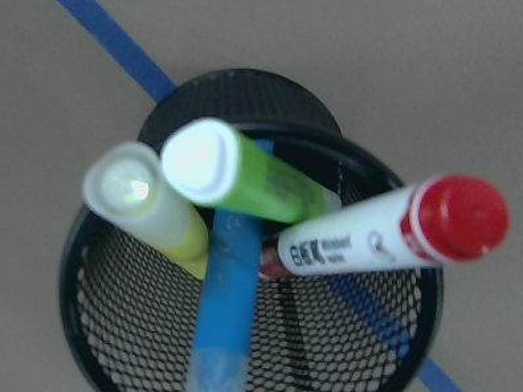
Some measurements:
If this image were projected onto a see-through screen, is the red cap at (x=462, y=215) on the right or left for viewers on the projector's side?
right
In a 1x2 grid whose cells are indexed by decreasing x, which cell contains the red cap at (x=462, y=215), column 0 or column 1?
column 0
